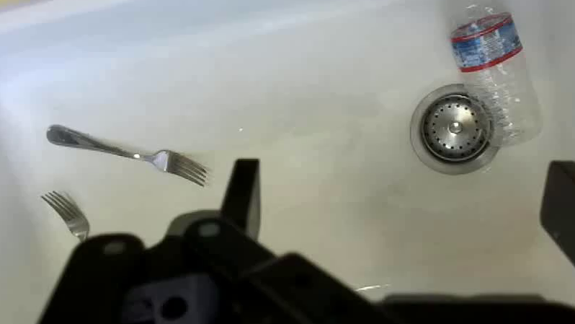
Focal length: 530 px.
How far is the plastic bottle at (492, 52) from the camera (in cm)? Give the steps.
Actual span: about 6.7 cm
Edges: (458, 64), (521, 43)
Span in pixels = sqrt((521 - 458)^2 + (64 - 43)^2) = 66 px
Depth = focal length * actual span / span in pixels = 530 * 6.7 / 66 = 53.8 cm
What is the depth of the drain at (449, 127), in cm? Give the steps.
Actual span: about 11.0 cm
Edges: (432, 92), (471, 171)
Span in pixels = sqrt((471 - 432)^2 + (171 - 92)^2) = 88 px
Depth = focal length * actual span / span in pixels = 530 * 11.0 / 88 = 66.2 cm
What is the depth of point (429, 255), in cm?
67.5
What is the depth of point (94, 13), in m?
0.50
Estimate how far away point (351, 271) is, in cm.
68.7
